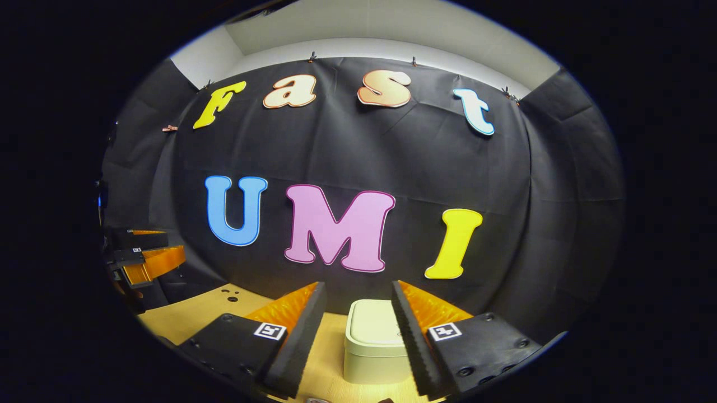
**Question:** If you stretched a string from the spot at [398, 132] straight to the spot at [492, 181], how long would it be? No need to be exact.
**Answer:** Looks like 39 cm.

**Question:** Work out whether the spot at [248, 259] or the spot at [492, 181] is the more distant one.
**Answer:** The spot at [248, 259], I'd say.

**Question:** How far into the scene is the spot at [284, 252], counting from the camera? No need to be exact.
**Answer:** Looks like 57 cm.

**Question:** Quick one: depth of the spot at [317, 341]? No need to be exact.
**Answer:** The depth is 45 cm.

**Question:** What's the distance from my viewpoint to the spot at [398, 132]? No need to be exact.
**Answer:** It's about 52 cm away.

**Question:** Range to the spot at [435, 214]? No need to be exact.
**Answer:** 53 cm from the camera.

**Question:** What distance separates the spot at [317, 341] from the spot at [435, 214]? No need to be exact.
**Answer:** Roughly 64 cm in a straight line.

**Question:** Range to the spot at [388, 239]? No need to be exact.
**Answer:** 55 cm, roughly.

